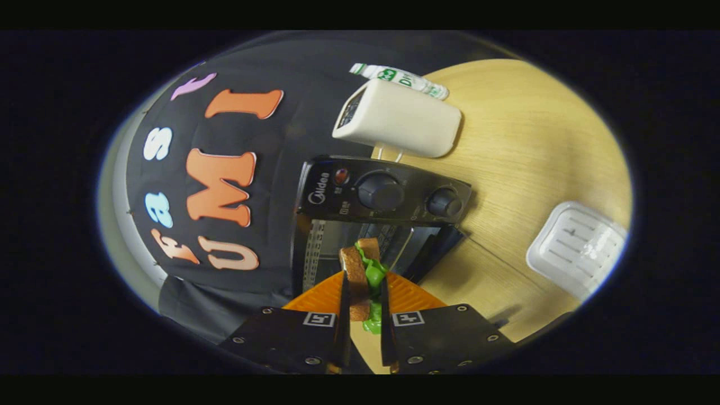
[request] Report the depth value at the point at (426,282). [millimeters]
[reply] About 250 millimeters.
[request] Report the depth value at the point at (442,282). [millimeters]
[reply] About 221 millimeters.
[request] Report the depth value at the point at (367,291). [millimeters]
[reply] About 129 millimeters.
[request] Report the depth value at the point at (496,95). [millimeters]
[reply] About 144 millimeters.
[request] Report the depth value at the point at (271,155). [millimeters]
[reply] About 515 millimeters.
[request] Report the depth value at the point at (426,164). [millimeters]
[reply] About 293 millimeters.
